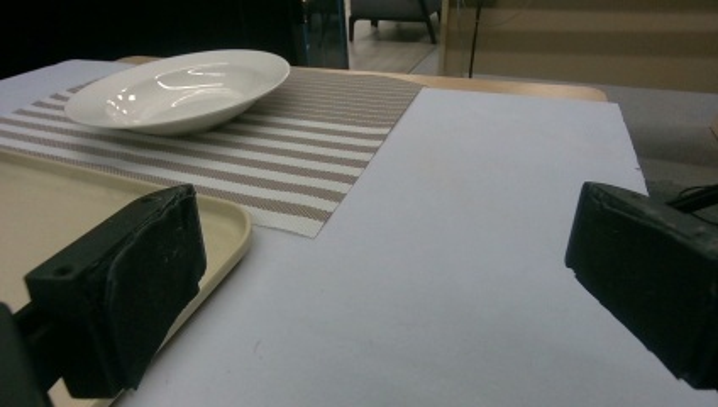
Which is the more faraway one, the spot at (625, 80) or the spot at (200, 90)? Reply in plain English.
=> Looks like the spot at (625, 80).
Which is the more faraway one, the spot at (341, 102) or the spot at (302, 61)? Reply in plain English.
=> Looks like the spot at (302, 61).
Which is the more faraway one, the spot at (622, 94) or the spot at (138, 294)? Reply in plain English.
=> Looks like the spot at (622, 94).
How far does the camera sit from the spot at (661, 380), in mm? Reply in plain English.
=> Around 142 mm.
